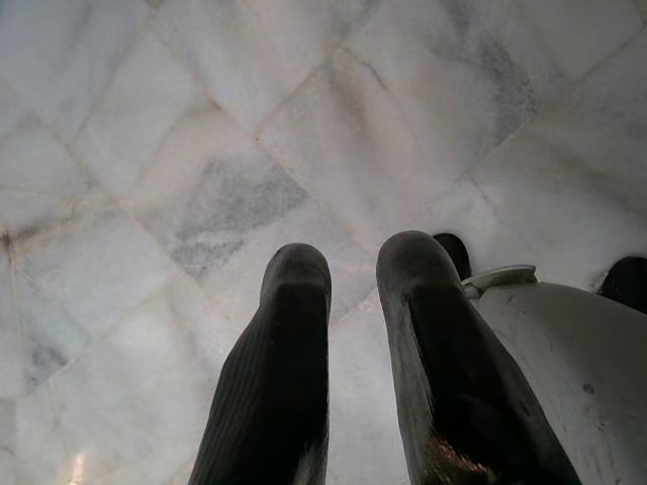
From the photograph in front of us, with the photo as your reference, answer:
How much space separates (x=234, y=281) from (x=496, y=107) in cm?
49.2

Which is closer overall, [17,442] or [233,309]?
[233,309]

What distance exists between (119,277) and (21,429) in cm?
38.8

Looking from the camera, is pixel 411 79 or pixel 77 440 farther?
pixel 77 440

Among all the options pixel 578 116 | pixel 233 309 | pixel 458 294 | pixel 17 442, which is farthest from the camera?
pixel 17 442

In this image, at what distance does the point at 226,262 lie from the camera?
69.4cm

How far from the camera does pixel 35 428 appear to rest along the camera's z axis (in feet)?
2.629

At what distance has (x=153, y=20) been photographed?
68.6 cm

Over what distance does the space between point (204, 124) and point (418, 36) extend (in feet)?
1.191

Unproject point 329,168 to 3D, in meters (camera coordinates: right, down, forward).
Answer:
(0.003, -0.117, 0.648)

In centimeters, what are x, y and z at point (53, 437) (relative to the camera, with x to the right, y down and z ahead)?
(-53.2, 37.7, 79.5)

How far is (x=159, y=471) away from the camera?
759 millimetres

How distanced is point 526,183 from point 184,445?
729 millimetres

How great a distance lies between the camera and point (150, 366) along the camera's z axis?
74.3 centimetres

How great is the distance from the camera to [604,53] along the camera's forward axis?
56.9cm

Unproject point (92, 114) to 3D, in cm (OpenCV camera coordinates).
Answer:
(-41.4, -22.6, 72.1)

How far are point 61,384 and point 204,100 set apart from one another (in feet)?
1.972

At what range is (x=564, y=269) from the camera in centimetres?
59.8

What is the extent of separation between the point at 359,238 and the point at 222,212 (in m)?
0.232

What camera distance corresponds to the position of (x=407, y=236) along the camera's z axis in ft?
0.323

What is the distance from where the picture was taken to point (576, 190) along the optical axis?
1.926 ft

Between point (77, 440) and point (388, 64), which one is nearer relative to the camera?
point (388, 64)

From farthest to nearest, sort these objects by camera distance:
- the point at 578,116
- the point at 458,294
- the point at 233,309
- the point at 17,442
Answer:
1. the point at 17,442
2. the point at 233,309
3. the point at 578,116
4. the point at 458,294
